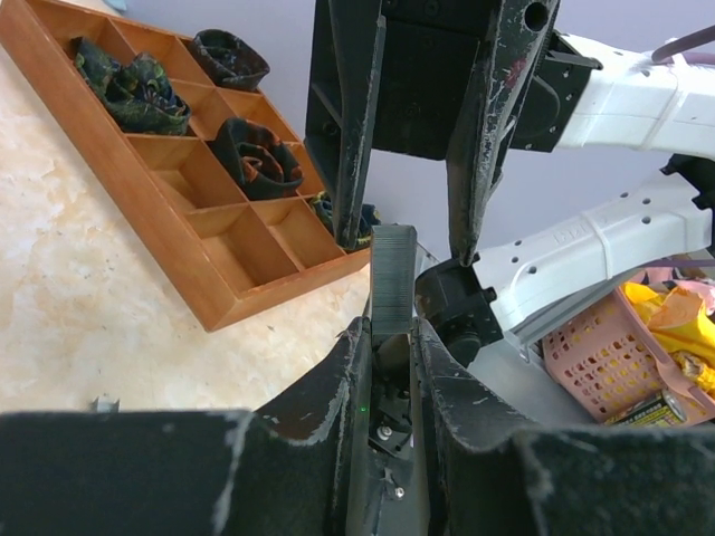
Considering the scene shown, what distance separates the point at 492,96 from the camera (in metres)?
0.145

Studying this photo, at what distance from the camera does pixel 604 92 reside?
281 mm

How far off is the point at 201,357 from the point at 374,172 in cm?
44.5

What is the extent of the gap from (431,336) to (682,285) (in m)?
0.754

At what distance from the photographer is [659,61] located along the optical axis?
30.5cm

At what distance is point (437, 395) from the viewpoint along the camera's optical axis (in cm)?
8.6

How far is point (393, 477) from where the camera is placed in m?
0.424

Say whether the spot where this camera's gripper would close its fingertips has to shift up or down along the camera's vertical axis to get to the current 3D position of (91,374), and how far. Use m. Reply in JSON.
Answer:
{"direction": "down", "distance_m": 0.049}

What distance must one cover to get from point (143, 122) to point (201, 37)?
0.678 feet

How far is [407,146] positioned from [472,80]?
5.0 centimetres

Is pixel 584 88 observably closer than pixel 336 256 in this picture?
Yes

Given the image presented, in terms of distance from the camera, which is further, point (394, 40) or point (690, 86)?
point (690, 86)

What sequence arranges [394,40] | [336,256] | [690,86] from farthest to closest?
[336,256] → [690,86] → [394,40]

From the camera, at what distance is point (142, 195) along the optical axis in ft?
1.331

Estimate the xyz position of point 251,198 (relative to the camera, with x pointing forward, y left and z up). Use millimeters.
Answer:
(484, 103, 69)

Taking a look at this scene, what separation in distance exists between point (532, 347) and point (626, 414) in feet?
0.585

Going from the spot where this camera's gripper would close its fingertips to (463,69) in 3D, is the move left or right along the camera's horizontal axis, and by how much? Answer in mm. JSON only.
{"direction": "right", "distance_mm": 29}

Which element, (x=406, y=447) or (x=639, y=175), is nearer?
(x=406, y=447)

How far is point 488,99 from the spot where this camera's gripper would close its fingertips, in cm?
7.7

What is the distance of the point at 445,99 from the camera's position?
18.5cm

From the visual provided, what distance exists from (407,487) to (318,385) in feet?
1.249

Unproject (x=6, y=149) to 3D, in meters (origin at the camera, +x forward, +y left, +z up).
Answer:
(0.387, 0.270, 0.092)

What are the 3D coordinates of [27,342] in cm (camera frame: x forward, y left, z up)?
(30.8, 20.2, -4.6)

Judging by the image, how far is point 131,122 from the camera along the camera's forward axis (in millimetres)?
424

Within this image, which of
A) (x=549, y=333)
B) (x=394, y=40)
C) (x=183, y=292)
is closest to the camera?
(x=394, y=40)

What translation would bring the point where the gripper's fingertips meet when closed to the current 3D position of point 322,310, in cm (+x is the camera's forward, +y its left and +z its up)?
(37.3, 4.7, -2.7)

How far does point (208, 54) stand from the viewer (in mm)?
562
